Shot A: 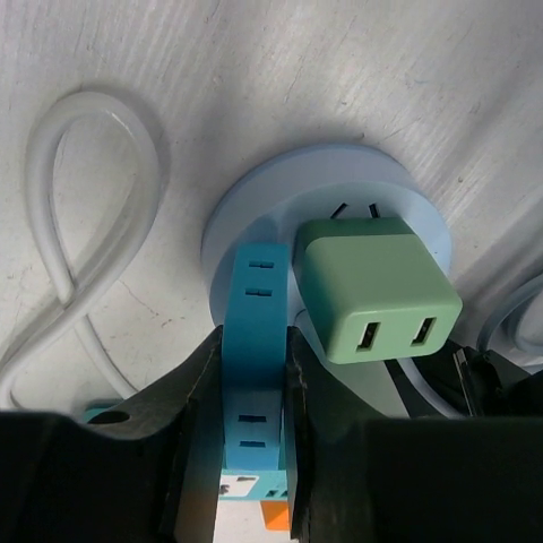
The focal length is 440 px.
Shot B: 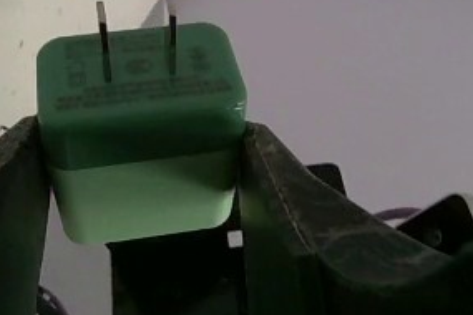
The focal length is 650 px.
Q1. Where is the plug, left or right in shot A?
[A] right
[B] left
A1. A

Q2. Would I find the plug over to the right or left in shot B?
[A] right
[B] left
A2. B

